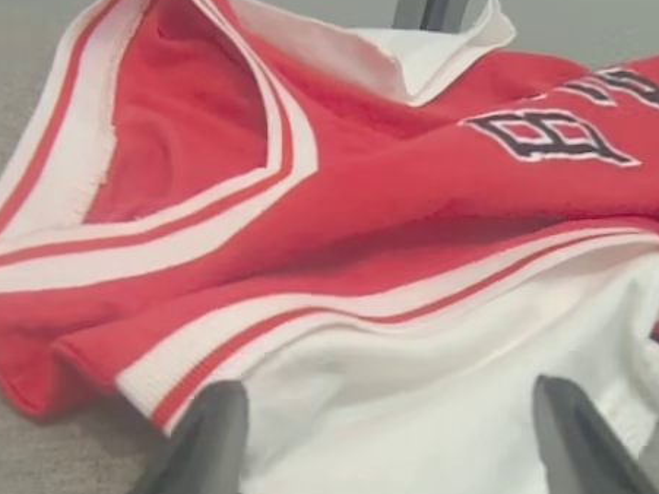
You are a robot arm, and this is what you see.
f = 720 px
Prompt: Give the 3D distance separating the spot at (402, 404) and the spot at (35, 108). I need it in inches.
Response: About 6 inches.

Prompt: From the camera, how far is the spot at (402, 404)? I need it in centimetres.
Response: It's roughly 15 centimetres from the lens.

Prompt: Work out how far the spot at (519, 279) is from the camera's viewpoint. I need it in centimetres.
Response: Roughly 17 centimetres.

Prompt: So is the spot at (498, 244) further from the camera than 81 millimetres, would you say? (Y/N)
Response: Y

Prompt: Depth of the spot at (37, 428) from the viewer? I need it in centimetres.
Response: 15 centimetres from the camera.

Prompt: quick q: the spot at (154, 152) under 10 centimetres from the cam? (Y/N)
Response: N

